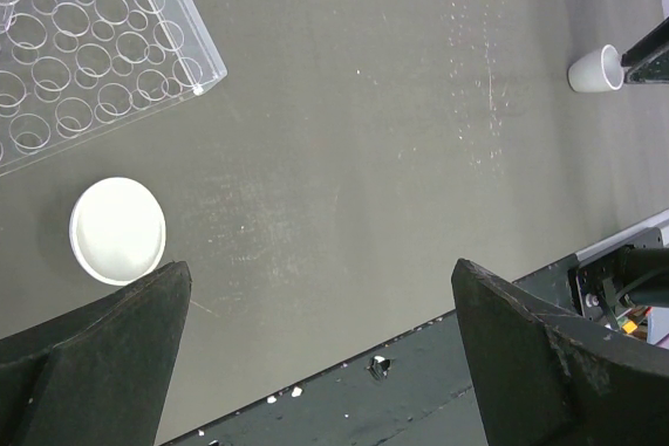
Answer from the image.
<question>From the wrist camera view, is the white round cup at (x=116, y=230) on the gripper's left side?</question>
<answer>Yes.</answer>
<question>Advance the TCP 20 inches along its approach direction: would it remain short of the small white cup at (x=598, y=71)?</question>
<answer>No.</answer>
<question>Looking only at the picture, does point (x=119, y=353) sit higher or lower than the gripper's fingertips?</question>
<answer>Lower.</answer>
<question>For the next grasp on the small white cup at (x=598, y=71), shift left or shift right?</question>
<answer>Right.</answer>
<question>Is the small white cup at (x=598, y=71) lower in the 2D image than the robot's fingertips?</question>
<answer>No.</answer>
